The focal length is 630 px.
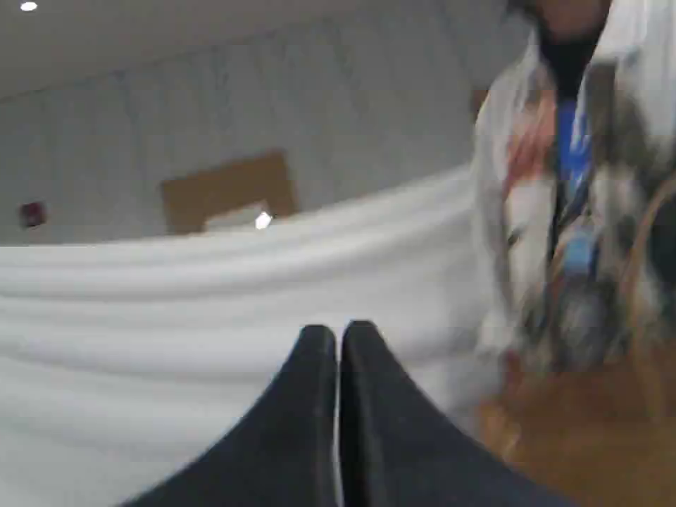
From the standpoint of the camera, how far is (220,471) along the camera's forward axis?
0.07m

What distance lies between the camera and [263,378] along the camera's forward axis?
1.08 metres

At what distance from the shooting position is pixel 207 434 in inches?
41.93

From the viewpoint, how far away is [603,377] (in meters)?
0.43

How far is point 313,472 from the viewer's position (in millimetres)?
69

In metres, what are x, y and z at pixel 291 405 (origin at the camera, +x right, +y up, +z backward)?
(-0.006, -0.020, -0.086)

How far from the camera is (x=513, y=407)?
1.372 feet

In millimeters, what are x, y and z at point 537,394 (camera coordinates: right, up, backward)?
(129, -91, -420)

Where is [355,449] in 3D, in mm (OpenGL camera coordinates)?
(2, -27, -88)

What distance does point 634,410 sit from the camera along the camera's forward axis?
43.0 centimetres

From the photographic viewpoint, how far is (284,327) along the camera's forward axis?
109.1 centimetres

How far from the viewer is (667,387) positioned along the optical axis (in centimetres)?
43.0
